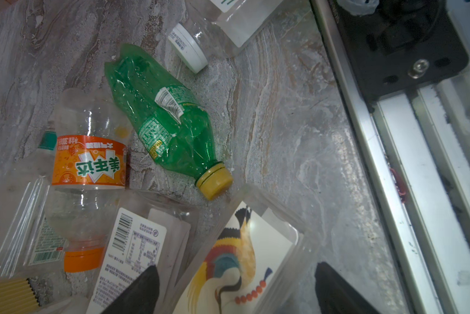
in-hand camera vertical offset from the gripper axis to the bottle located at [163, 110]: Up 5.7 cm.
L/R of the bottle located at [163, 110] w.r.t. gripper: Left.
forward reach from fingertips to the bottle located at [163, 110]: 10.7 cm.
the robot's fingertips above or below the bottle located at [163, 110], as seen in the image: Below.
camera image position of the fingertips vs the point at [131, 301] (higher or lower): Higher.
